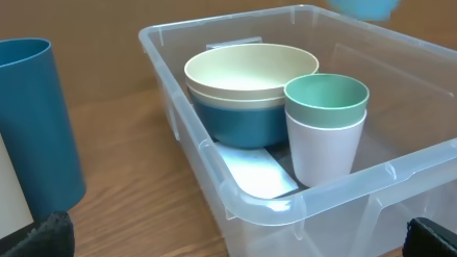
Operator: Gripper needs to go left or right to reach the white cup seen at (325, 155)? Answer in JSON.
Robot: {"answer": "right"}
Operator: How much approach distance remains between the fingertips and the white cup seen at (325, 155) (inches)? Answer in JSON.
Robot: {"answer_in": 7.4}
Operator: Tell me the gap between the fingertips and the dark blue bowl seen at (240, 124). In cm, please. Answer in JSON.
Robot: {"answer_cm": 28.6}
